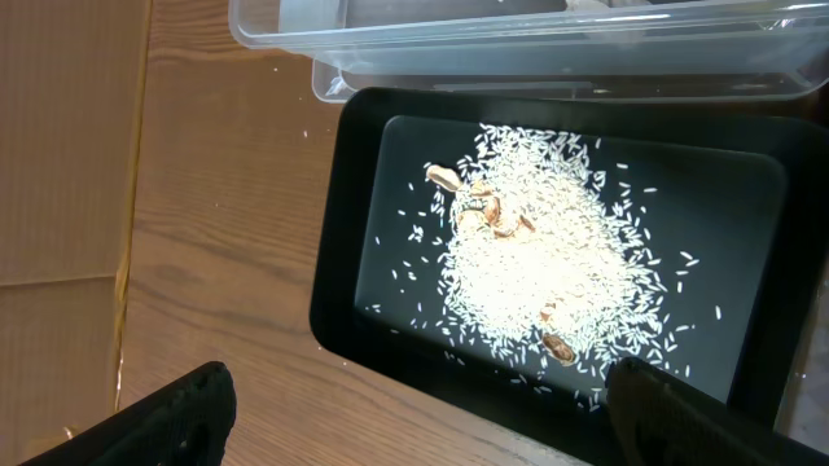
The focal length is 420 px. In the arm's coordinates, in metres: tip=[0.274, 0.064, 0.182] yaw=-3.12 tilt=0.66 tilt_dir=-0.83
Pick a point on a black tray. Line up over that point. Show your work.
Black tray: at (350, 220)
Spot straight below the gripper: (552, 294)
Offset right in the image: about -0.145 m
Offset up in the image: about 0.047 m
Image right, in the arm's axes = (cos(yaw), sin(yaw)) = (cos(-3.12), sin(-3.12)) = (-1.000, -0.022)
Image up, in the arm's axes = (-sin(yaw), cos(yaw)) = (0.022, -1.000)
Move = offset right * image right + offset up * image up = -0.145 * (-1.000, -0.022) + 0.047 * (0.022, -1.000) = (0.146, -0.044) m
Target = tip + move = (0.274, 0.064) + (0.146, -0.044) = (0.420, 0.020) m
Length of the move = sqrt(0.146^2 + (-0.044)^2) = 0.152 m
Lined up before moving (within 0.02 m)? 0.152 >= 0.02, so no
